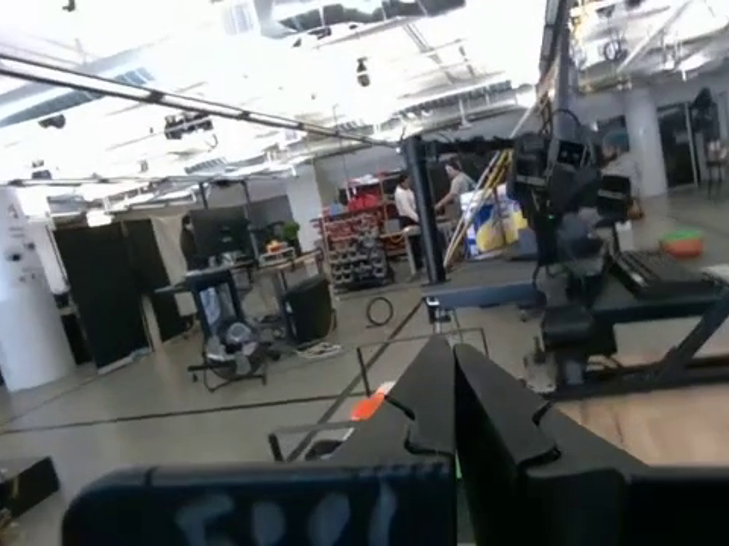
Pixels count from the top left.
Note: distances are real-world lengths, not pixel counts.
Distance of pixel (x=380, y=50) relative to pixel (x=97, y=67)? No need to be exact.
2.0m
Which one is deeper in the image, pixel (x=108, y=152) or pixel (x=183, y=458)?
pixel (x=108, y=152)
Tell me which of pixel (x=579, y=223) and pixel (x=97, y=67) sits nearer to the lens.
pixel (x=579, y=223)
How far into the scene is pixel (x=138, y=205), counting from the camera? No need to be exact.
5.0m
